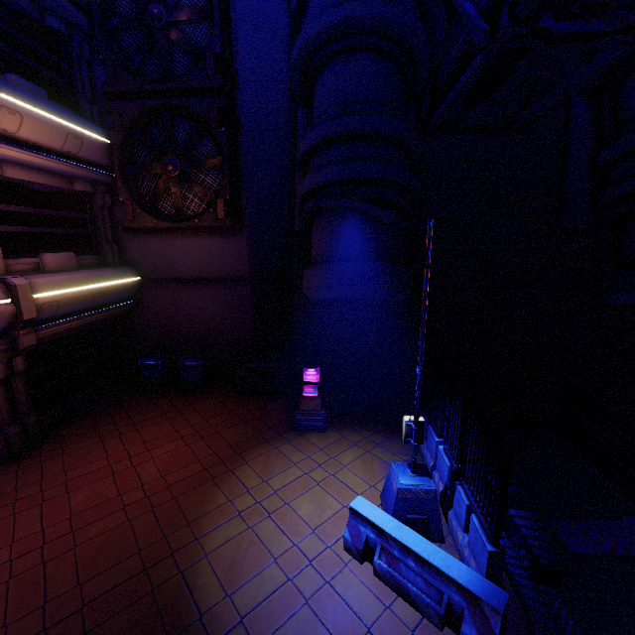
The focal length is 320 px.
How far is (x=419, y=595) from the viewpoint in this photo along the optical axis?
473 centimetres

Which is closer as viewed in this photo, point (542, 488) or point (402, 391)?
point (542, 488)

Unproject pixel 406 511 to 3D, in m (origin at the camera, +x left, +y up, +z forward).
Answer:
(-1.65, -3.61, 5.91)

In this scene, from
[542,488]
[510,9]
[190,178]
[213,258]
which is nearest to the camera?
[510,9]

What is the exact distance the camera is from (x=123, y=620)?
473 centimetres

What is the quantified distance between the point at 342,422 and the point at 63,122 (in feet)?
39.3

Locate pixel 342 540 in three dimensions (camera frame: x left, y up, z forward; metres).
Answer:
(-0.48, -4.19, 5.97)

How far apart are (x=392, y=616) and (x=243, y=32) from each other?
51.1ft

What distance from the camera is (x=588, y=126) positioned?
8227mm

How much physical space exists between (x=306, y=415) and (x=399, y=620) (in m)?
5.07

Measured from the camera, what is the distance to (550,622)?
15.2 feet

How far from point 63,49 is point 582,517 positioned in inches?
752

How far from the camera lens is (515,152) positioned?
875cm

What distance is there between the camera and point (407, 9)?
22.4 feet

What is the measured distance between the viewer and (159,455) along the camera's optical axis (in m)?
8.41

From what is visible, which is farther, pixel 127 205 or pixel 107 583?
pixel 127 205

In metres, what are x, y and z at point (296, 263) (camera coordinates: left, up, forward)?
(0.65, 1.64, 9.62)

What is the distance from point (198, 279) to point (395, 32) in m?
9.66

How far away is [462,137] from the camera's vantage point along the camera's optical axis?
879cm

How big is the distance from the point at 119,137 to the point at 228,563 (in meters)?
12.5

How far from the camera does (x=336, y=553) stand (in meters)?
5.73

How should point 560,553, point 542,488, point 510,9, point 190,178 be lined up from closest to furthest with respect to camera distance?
point 510,9 < point 560,553 < point 542,488 < point 190,178

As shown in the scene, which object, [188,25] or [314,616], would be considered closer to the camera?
[314,616]
